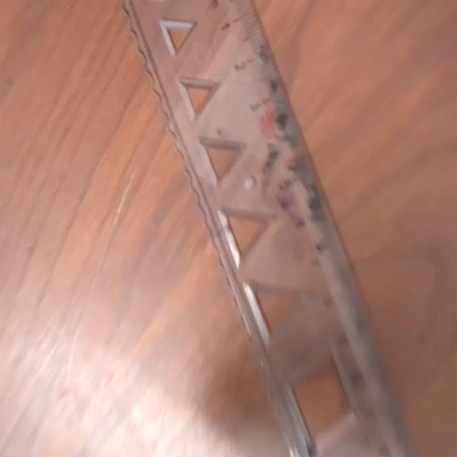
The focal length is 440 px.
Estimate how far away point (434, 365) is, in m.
0.11
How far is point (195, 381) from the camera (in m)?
0.12
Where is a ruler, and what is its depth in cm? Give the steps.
Pixel: (203, 46)
Opposite edges: (244, 323), (354, 282)
Size in pixels = sqrt((354 - 244)^2 + (323 - 282)^2) = 117 px
Real size: about 3.0 cm
Depth = focal length * real size / size in pixels = 440 * 3.0 / 117 = 11.3 cm
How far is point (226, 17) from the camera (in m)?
0.11
